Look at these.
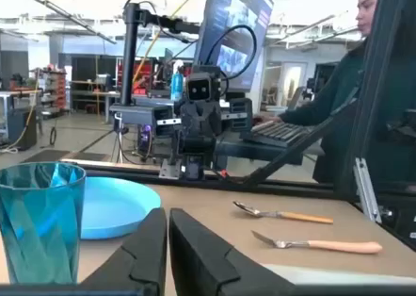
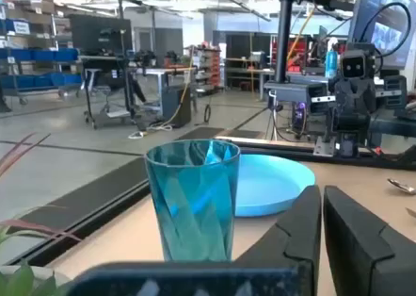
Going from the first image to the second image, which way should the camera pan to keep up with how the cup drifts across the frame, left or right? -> Right.
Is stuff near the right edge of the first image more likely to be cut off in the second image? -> Yes.
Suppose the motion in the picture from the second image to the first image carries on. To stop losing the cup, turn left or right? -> Left.
